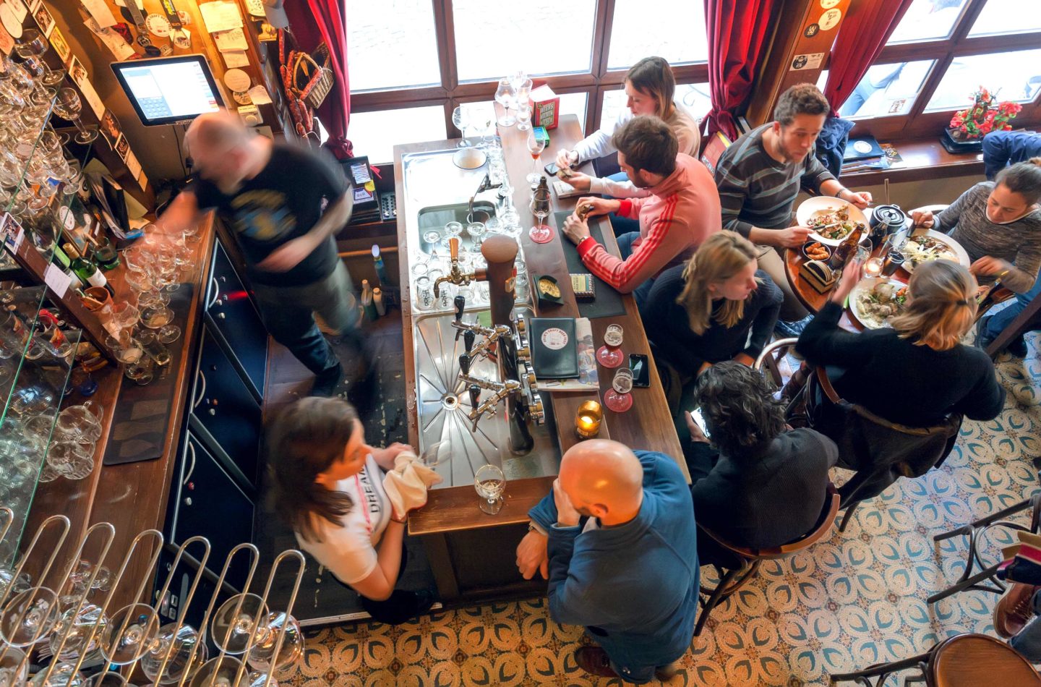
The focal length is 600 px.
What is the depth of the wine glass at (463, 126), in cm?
338.5
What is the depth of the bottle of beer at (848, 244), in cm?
311.5
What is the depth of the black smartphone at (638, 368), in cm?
255.5
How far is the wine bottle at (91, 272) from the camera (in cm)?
247.9
